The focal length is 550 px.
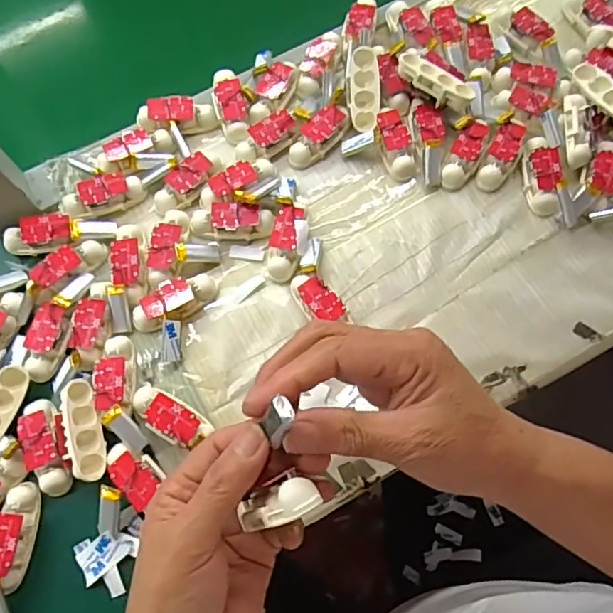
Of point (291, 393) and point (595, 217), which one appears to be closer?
point (291, 393)

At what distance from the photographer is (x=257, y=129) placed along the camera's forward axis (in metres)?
0.44

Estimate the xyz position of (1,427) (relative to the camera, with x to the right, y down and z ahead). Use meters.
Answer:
(-0.203, 0.081, 0.369)

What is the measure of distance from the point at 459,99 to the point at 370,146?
75mm

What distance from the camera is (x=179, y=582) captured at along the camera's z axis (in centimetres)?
23.6

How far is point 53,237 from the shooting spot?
1.352 feet

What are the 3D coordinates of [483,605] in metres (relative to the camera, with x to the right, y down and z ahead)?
(0.125, 0.211, 0.391)

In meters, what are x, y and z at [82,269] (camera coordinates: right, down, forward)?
(-0.169, -0.028, 0.417)

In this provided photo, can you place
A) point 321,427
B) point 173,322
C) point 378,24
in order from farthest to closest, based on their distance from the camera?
point 378,24 → point 173,322 → point 321,427

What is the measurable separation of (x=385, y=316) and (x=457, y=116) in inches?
6.80

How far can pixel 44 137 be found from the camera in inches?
31.60

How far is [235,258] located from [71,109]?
21.49 inches

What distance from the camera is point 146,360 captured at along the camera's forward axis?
0.40 m

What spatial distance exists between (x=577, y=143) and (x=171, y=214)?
0.32 m

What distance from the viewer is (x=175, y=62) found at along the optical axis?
854 millimetres

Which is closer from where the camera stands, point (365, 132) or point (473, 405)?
point (473, 405)

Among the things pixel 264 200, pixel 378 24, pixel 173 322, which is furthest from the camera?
pixel 378 24

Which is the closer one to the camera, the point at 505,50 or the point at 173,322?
the point at 173,322

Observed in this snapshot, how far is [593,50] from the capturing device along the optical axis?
17.90 inches

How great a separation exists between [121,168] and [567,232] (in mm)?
347

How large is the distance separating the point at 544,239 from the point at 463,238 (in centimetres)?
6.0

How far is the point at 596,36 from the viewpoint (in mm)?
457

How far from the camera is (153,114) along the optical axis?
0.44 metres
